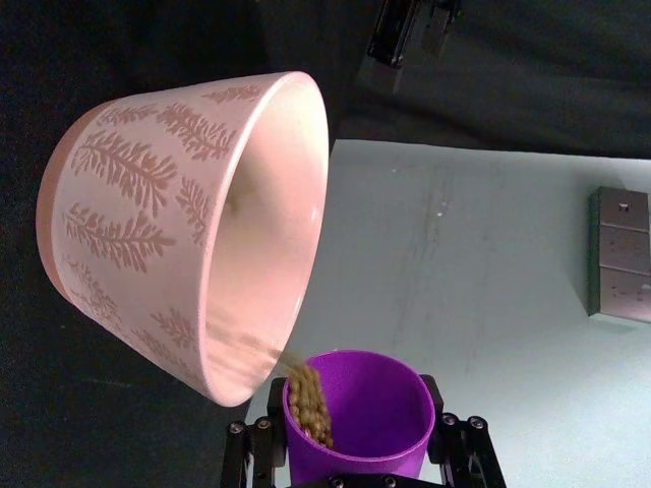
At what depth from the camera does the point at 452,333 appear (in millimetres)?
721

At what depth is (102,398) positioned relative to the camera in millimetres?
192

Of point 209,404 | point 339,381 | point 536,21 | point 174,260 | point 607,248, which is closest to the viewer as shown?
point 174,260

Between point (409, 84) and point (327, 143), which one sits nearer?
point (327, 143)

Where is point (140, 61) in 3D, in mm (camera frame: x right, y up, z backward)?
(-79, 78, -170)

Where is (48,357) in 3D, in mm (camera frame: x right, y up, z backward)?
(-108, -44, -155)

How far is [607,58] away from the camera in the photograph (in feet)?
2.241

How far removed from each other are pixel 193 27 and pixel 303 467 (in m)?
0.204

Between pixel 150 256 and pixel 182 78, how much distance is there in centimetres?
12.8

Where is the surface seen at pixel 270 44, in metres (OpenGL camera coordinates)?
(-0.041, 0.149, -0.295)

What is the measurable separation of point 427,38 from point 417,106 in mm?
507

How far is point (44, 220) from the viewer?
5.16 inches

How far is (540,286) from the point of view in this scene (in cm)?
74.1

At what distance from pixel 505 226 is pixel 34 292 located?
2.633 feet

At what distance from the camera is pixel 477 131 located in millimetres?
781

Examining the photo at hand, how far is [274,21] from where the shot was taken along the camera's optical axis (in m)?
0.294

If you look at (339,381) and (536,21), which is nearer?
(339,381)

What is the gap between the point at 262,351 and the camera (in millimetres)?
186

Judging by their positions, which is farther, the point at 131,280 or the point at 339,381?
the point at 339,381

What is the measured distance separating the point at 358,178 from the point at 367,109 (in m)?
0.146

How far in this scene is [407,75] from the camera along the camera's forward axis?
0.794 m

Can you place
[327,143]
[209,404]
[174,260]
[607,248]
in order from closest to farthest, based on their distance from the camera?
1. [174,260]
2. [327,143]
3. [209,404]
4. [607,248]
